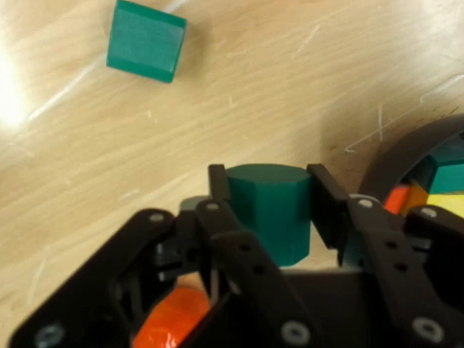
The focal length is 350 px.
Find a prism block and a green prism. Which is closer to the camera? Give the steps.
Prism block: pixel (446, 173), depth ≈ 23.0 cm
Green prism: pixel (147, 32), depth ≈ 19.4 cm
Compare the depths: 19.4 < 23.0
Closer to the camera: green prism
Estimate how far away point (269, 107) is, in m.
0.247
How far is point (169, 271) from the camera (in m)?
0.118
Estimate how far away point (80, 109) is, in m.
0.244
